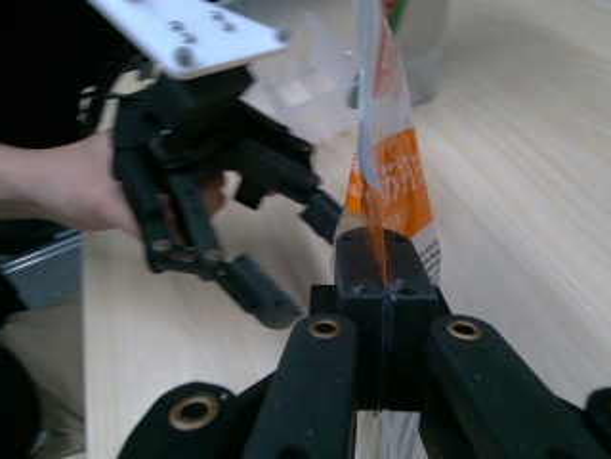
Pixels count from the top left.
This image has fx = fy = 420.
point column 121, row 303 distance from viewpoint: 0.313 m
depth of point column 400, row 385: 0.077 m
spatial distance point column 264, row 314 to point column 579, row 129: 0.305 m
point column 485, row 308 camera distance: 0.249 m
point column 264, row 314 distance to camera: 0.190 m
